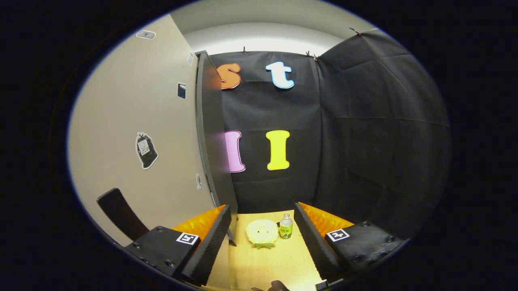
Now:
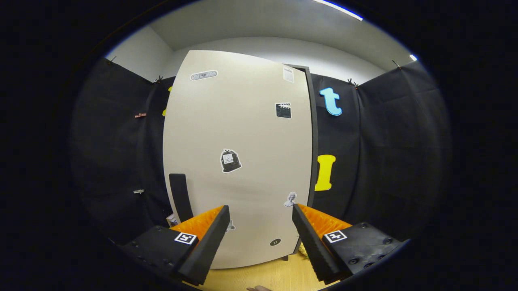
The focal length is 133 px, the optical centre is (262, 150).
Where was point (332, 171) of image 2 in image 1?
[287, 147]
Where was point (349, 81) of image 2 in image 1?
[307, 53]
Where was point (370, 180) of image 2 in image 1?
[337, 157]
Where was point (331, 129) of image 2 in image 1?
[280, 103]
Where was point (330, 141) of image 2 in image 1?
[280, 116]
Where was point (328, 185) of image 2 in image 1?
[285, 163]
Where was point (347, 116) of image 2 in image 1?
[303, 88]
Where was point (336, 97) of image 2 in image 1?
[288, 70]
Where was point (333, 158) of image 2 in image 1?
[287, 134]
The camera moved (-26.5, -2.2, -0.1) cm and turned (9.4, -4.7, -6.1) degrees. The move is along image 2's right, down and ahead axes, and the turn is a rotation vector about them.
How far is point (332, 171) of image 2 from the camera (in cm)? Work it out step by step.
Same point in image 1: (287, 147)
Lens distortion: too large to triangulate
Depth ≈ 84.1 cm
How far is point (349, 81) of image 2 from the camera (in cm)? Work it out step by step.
Same point in image 1: (307, 53)
Lens distortion: too large to triangulate
Depth ≈ 82.9 cm
